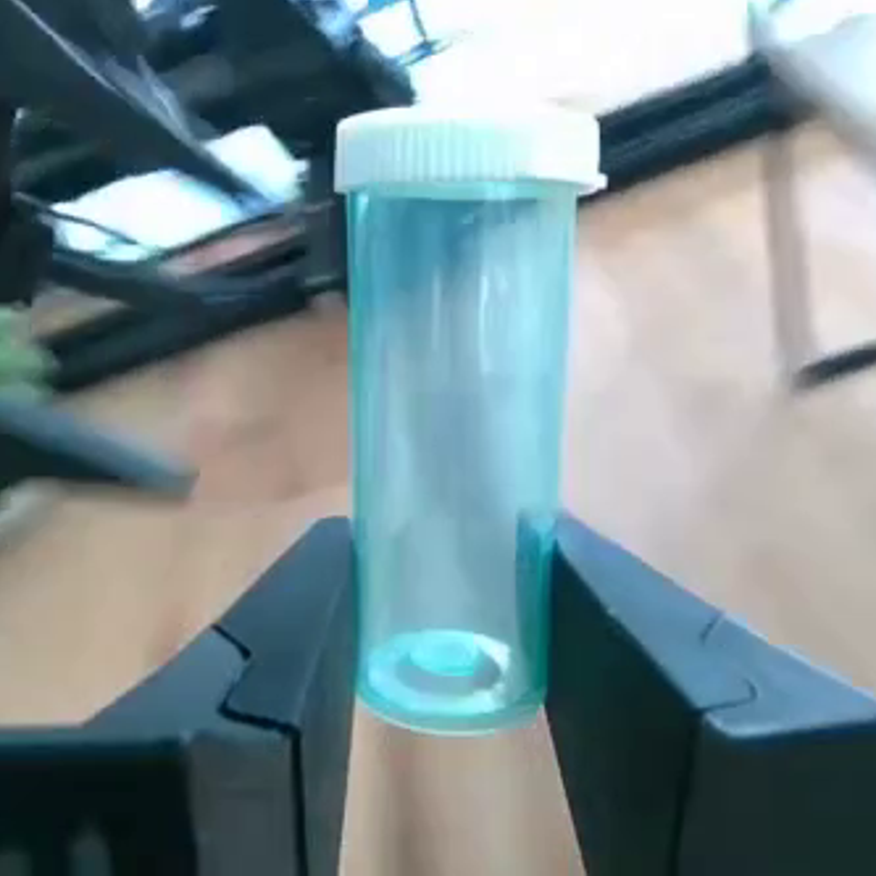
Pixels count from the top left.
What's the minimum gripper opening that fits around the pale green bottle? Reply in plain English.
The width of the pale green bottle is 2.3 centimetres.

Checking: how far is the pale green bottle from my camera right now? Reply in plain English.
The distance from the camera to the pale green bottle is 8.9 centimetres.

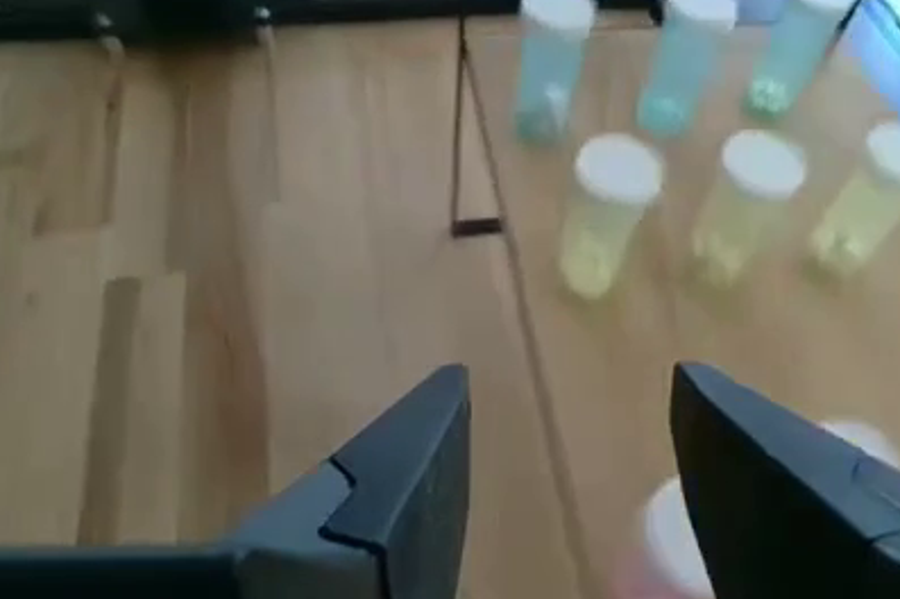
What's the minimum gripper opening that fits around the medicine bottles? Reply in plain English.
The width of the medicine bottles is 2.3 centimetres.

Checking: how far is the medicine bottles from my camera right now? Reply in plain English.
The distance from the camera to the medicine bottles is 24.0 centimetres.

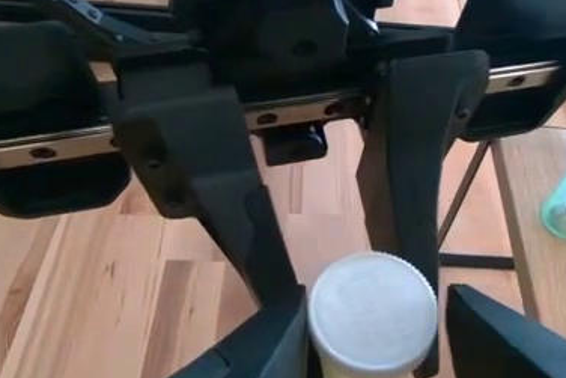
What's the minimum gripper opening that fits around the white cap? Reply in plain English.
The width of the white cap is 2.6 centimetres.

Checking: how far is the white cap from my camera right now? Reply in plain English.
The distance from the camera to the white cap is 9.8 centimetres.

